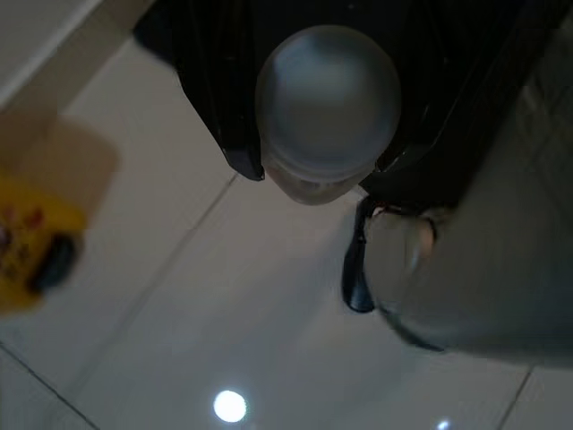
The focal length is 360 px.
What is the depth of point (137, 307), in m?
0.58
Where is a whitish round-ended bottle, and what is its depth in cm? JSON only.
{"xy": [326, 99], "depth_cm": 8.0}
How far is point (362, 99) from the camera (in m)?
0.08
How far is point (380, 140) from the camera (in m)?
0.09
